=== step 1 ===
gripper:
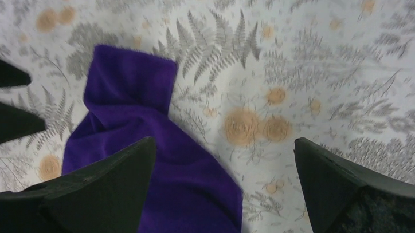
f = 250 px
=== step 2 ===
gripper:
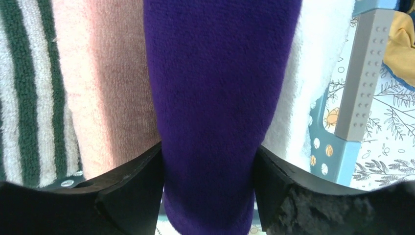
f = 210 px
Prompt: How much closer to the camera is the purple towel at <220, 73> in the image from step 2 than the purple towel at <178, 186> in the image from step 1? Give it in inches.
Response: 7

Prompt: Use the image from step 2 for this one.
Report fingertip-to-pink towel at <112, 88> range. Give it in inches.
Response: 3

